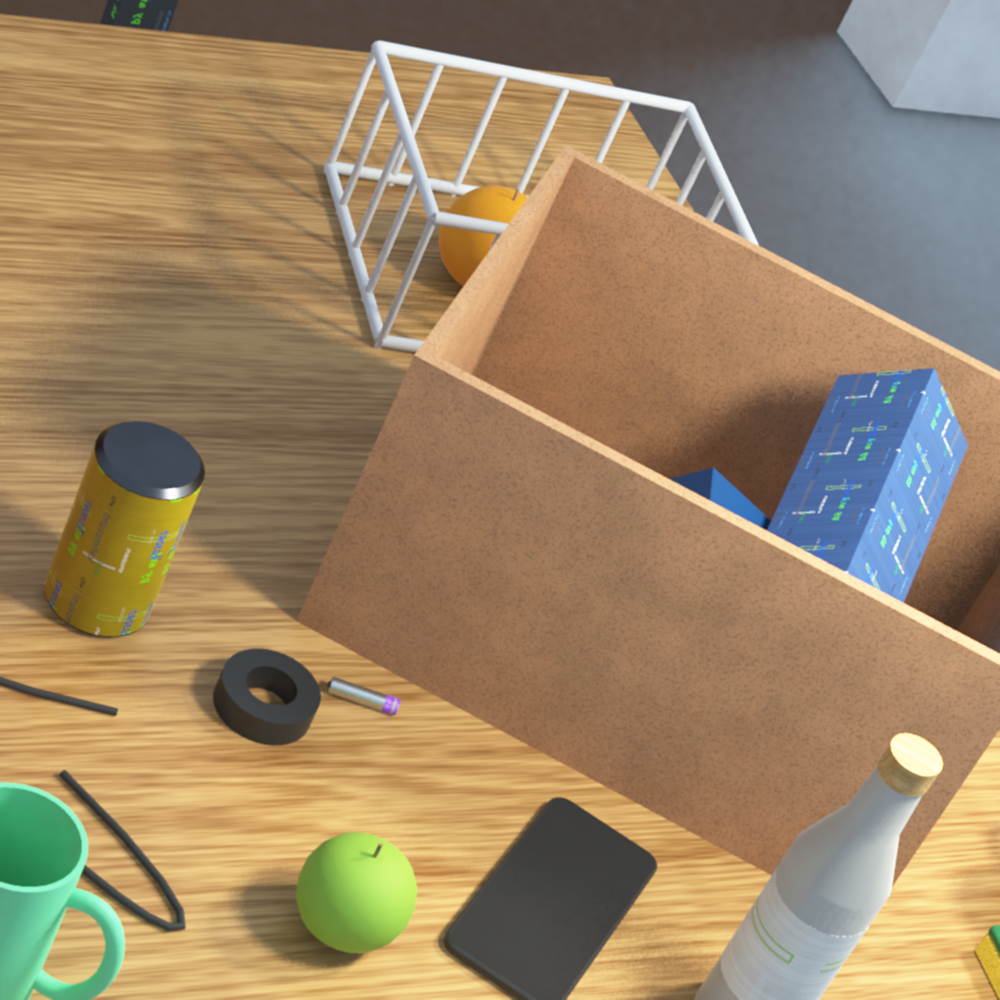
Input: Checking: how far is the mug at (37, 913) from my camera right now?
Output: Close to 4.4ft.
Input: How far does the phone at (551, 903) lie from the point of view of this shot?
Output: Depth: 5.3ft.
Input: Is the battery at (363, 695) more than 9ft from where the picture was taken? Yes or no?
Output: no
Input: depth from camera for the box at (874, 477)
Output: I'd estimate 5.5ft.
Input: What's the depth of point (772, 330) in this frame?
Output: Around 6.1ft.
